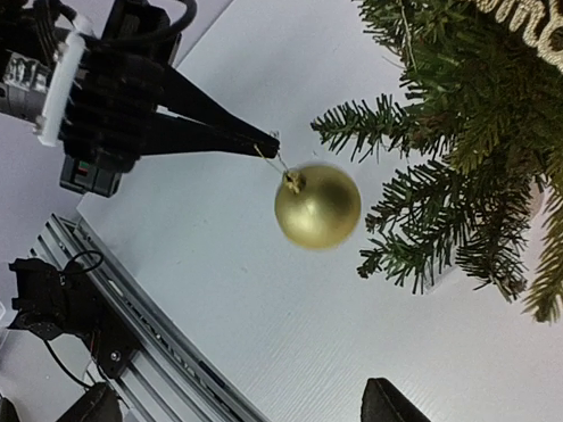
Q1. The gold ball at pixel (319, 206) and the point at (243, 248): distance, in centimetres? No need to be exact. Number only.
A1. 24

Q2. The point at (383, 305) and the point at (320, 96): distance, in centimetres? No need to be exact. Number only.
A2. 27

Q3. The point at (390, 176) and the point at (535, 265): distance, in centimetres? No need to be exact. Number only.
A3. 18

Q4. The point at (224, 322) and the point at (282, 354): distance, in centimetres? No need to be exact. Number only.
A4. 8

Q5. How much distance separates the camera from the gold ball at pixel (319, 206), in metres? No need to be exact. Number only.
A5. 0.23

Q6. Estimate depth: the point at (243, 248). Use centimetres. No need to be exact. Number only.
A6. 46

